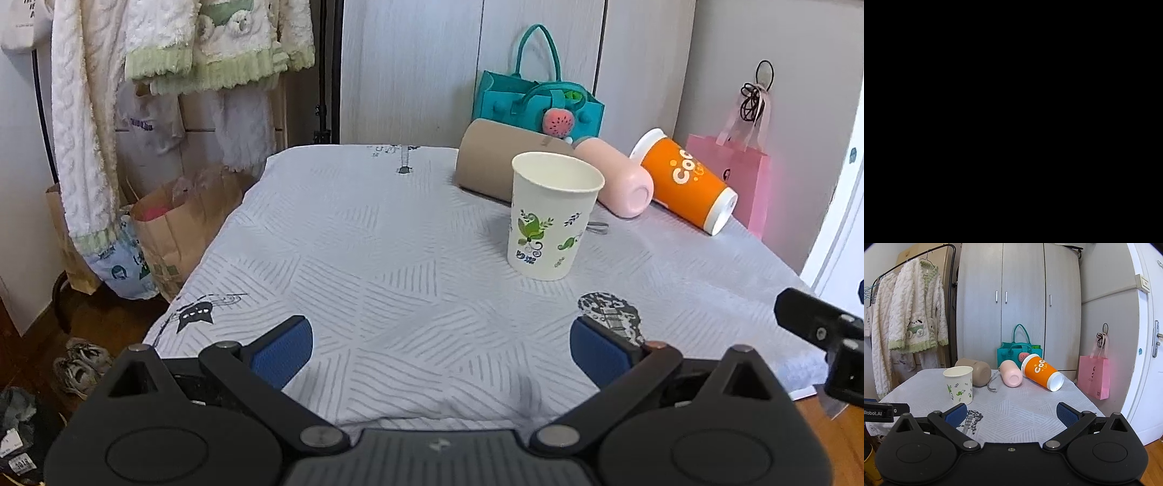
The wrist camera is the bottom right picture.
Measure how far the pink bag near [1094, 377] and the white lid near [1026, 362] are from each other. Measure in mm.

Roughly 641 mm.

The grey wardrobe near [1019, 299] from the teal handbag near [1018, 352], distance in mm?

Roughly 451 mm.

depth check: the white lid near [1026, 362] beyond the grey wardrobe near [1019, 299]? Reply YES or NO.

NO.

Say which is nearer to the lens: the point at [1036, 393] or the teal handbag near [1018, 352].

The point at [1036, 393].

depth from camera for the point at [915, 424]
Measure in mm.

Roughly 61 mm.

